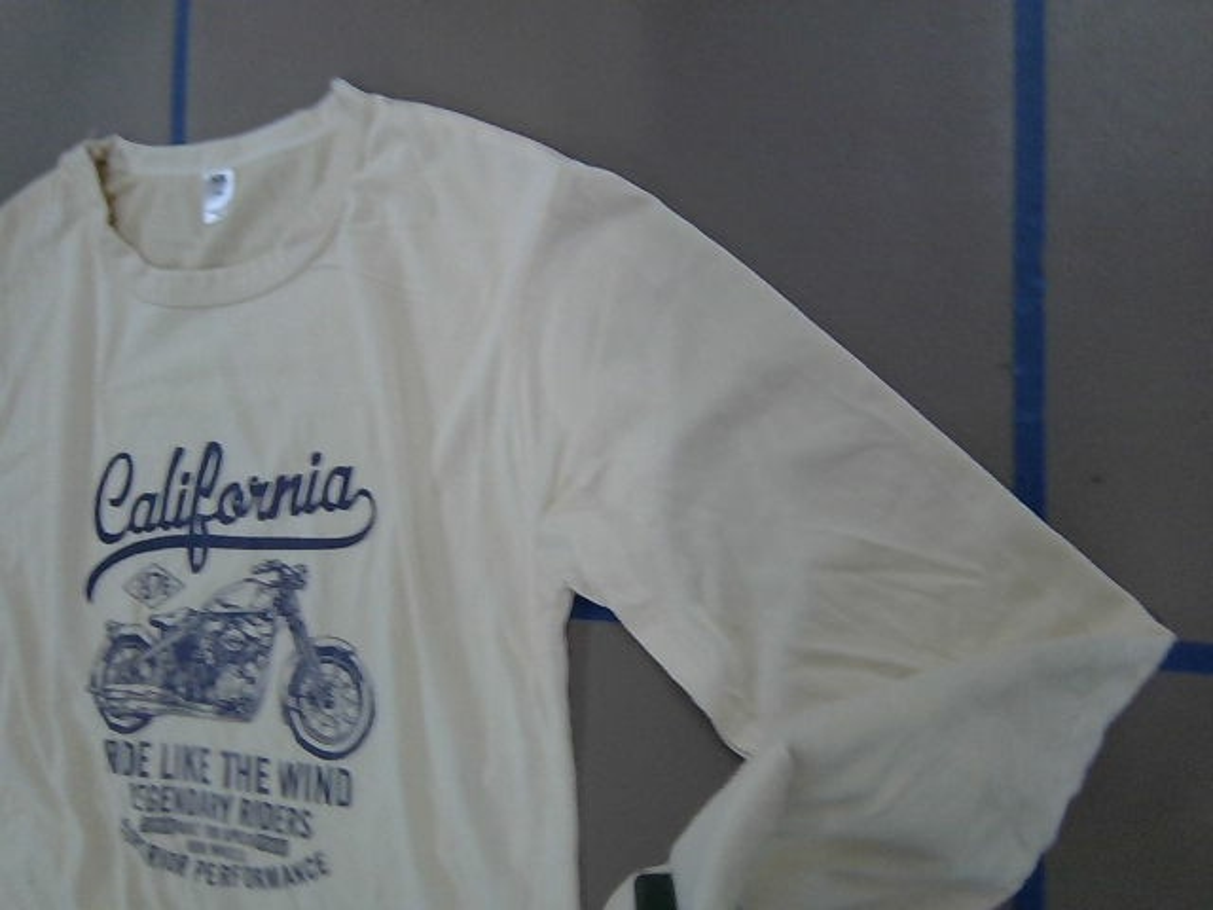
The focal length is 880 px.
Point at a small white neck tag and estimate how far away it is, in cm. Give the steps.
Location: (217, 181)
Edge pixels: (217, 169), (217, 220)
Apparent size = 220 − 169 = 51 px
Real size ≈ 2.6 cm
Depth = focal length × real size / apparent size = 880 × 2.6 / 51 = 44.9 cm
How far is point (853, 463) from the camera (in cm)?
32.4
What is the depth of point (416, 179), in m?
0.399
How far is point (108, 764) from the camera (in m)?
0.445
